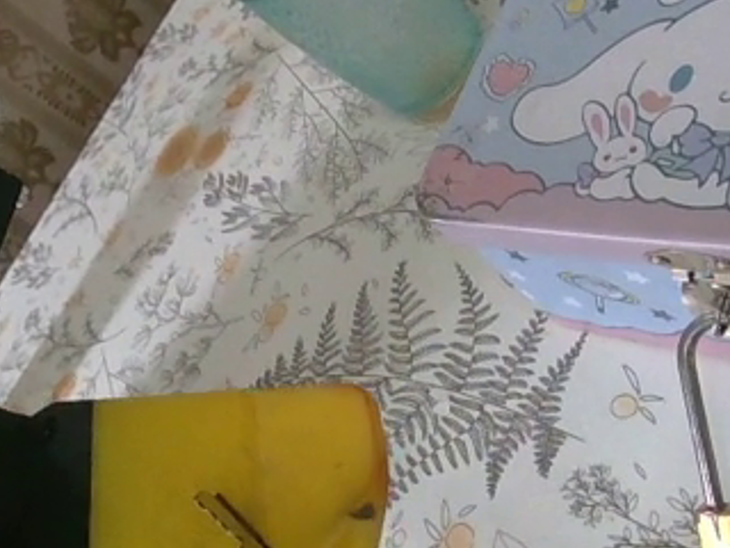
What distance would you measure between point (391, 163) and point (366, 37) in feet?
0.209

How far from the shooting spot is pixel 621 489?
0.262m

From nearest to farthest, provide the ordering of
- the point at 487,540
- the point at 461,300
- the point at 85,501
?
the point at 85,501 < the point at 487,540 < the point at 461,300

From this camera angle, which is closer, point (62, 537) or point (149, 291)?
point (62, 537)

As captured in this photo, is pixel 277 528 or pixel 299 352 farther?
pixel 299 352

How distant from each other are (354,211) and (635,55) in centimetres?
19.0

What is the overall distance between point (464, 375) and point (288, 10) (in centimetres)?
15.9

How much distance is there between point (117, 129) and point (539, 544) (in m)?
0.477

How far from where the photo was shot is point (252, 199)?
47.4 cm

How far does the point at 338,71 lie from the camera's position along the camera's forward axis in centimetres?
39.0

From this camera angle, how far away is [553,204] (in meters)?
0.230

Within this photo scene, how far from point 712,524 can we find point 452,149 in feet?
0.399

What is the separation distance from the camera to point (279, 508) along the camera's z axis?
0.120 m

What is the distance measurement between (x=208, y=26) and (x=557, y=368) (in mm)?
427

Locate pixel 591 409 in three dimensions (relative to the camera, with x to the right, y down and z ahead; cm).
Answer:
(7.0, 4.2, 28.2)

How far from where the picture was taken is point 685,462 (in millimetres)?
255

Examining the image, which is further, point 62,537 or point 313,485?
point 62,537

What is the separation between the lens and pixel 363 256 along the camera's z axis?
15.32 inches

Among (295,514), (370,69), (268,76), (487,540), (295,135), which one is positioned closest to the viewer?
(295,514)

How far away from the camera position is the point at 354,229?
1.319 ft

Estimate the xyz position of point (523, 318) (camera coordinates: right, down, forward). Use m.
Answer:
(0.055, 0.015, 0.317)

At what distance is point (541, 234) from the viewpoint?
23.1cm

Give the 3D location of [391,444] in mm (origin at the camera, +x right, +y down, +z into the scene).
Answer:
(9, 62, 326)
